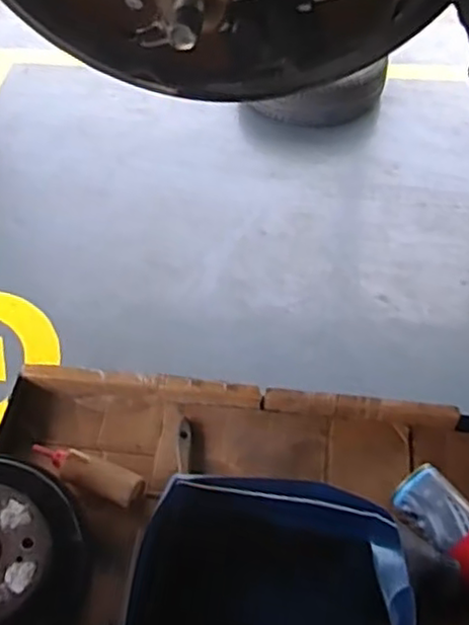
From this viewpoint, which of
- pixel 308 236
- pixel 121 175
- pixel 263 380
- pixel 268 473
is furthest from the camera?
pixel 121 175

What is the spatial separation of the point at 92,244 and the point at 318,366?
0.943 meters

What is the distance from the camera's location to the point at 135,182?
8.376 feet

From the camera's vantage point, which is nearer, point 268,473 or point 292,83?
point 292,83

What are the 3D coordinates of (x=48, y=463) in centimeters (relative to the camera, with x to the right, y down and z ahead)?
(-24.5, 19.9, 87.3)

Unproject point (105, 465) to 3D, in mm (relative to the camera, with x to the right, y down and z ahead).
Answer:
(-162, 192, 836)

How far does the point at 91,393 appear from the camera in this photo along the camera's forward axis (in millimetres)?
942

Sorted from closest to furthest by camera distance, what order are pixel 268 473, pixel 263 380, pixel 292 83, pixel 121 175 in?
pixel 292 83, pixel 268 473, pixel 263 380, pixel 121 175

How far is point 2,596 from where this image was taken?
707 millimetres

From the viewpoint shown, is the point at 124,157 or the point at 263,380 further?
the point at 124,157

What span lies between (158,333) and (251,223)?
54.5cm

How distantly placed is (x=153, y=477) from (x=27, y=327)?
1.357m

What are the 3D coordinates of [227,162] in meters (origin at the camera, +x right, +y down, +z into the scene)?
(-0.029, -0.587, 2.621)

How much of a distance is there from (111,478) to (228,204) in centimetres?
171.0

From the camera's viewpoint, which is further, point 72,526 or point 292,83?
point 72,526

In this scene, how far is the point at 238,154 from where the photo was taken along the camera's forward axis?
2.656 metres

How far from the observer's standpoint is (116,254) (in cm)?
232.6

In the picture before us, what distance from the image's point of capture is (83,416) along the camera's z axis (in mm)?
938

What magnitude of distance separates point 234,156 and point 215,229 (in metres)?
0.445

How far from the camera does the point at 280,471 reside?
863mm

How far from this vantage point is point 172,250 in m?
2.300

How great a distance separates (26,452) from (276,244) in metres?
1.532

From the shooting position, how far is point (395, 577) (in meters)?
0.772
